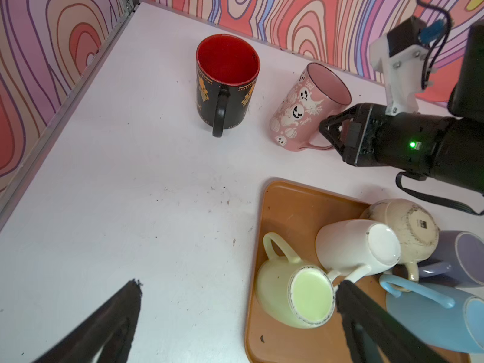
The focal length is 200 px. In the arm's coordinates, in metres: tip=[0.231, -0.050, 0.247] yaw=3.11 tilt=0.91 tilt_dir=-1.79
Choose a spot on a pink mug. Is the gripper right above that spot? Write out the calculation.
Pink mug: pixel (318, 97)
Where the gripper would land: (202, 280)
Offset right in the image ≈ 0.143 m
Offset up in the image ≈ 0.228 m
Image right, in the arm's axes = (cos(yaw), sin(yaw)) = (cos(3.11), sin(3.11)) = (-1.000, 0.032)
Image up, in the arm's axes = (-sin(yaw), cos(yaw)) = (-0.032, -1.000)
Move = offset right × image right + offset up × image up = 0.143 × (-1.000, 0.032) + 0.228 × (-0.032, -1.000) = (-0.150, -0.223) m
Target = tip + move = (0.231, -0.050) + (-0.150, -0.223) = (0.081, -0.273) m
Length of the move = √((-0.150)² + (-0.223)²) = 0.269 m
Lined up (within 0.02 m)? 0.269 ≥ 0.02, so no
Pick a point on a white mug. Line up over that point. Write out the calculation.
White mug: pixel (356, 245)
Where the gripper would land: (202, 280)
Offset right in the image ≈ 0.201 m
Offset up in the image ≈ 0.041 m
Image right, in the arm's axes = (cos(yaw), sin(yaw)) = (cos(3.11), sin(3.11)) = (-1.000, 0.032)
Image up, in the arm's axes = (-sin(yaw), cos(yaw)) = (-0.032, -1.000)
Move = offset right × image right + offset up × image up = 0.201 × (-1.000, 0.032) + 0.041 × (-0.032, -1.000) = (-0.202, -0.035) m
Target = tip + move = (0.231, -0.050) + (-0.202, -0.035) = (0.029, -0.085) m
Length of the move = √((-0.202)² + (-0.035)²) = 0.205 m
Lined up already (within 0.02 m)? 0.205 ≥ 0.02, so no
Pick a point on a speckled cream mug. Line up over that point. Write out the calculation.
Speckled cream mug: pixel (409, 220)
Where the gripper would land: (202, 280)
Offset right in the image ≈ 0.301 m
Offset up in the image ≈ 0.077 m
Image right, in the arm's axes = (cos(yaw), sin(yaw)) = (cos(3.11), sin(3.11)) = (-1.000, 0.032)
Image up, in the arm's axes = (-sin(yaw), cos(yaw)) = (-0.032, -1.000)
Move = offset right × image right + offset up × image up = 0.301 × (-1.000, 0.032) + 0.077 × (-0.032, -1.000) = (-0.303, -0.067) m
Target = tip + move = (0.231, -0.050) + (-0.303, -0.067) = (-0.072, -0.117) m
Length of the move = √((-0.303)² + (-0.067)²) = 0.310 m
Lined up already (within 0.02 m)? 0.310 ≥ 0.02, so no
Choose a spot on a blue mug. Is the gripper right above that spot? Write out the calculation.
Blue mug: pixel (451, 319)
Where the gripper would land: (202, 280)
Offset right in the image ≈ 0.317 m
Offset up in the image ≈ -0.045 m
Image right, in the arm's axes = (cos(yaw), sin(yaw)) = (cos(3.11), sin(3.11)) = (-1.000, 0.032)
Image up, in the arm's axes = (-sin(yaw), cos(yaw)) = (-0.032, -1.000)
Move = offset right × image right + offset up × image up = 0.317 × (-1.000, 0.032) + (-0.045) × (-0.032, -1.000) = (-0.316, 0.055) m
Target = tip + move = (0.231, -0.050) + (-0.316, 0.055) = (-0.085, 0.005) m
Length of the move = √((-0.316)² + 0.055²) = 0.321 m
Lined up (within 0.02 m)? 0.321 ≥ 0.02, so no
